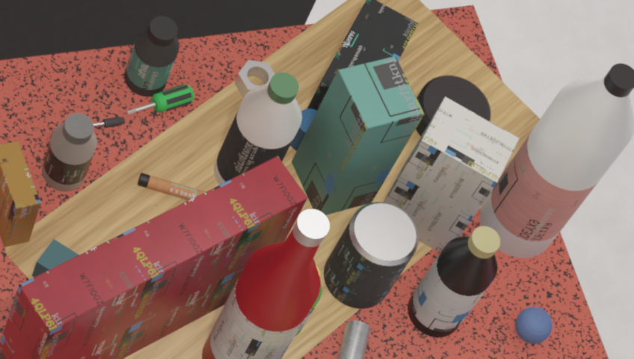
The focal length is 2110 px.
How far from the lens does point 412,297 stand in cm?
224.0

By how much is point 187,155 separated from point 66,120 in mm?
178

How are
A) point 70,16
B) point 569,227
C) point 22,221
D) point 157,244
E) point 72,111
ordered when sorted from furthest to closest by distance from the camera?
point 569,227 > point 70,16 > point 72,111 > point 22,221 > point 157,244

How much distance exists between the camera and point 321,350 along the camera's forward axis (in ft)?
7.216

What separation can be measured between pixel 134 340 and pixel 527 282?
46.3 cm

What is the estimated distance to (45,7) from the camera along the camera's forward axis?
2.762m

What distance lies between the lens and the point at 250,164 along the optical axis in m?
2.203

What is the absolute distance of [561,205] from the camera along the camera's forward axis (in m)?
2.218

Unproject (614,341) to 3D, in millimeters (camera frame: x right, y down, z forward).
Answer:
(433, 235, 3063)

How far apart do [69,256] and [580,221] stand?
1.200 meters

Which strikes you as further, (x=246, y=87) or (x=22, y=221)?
(x=246, y=87)

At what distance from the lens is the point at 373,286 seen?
7.165ft

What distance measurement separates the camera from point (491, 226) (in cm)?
230.4

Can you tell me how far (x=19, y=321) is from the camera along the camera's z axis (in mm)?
1963

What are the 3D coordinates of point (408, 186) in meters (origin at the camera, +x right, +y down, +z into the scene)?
(0.097, 0.007, 2.226)

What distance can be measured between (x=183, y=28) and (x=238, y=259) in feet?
2.917

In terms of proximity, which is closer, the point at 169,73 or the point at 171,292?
the point at 171,292
